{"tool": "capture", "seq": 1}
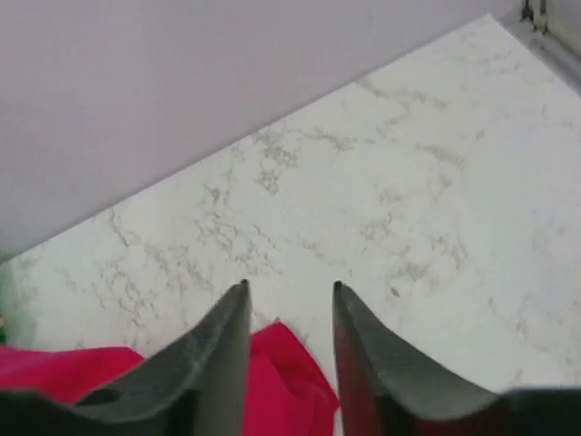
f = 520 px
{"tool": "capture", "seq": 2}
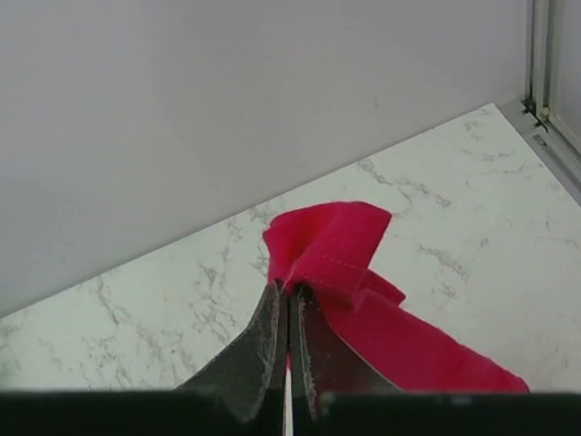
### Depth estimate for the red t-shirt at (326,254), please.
The red t-shirt at (326,254) sits about 14.1cm away.

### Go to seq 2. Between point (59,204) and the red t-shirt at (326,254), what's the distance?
It comes to 59.9cm.

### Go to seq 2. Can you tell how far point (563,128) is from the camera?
Close to 67.9cm.

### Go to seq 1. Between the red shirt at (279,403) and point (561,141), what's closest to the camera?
The red shirt at (279,403), I think.

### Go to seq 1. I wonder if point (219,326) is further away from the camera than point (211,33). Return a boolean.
False

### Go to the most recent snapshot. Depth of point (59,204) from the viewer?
The camera is 65.7cm from point (59,204).

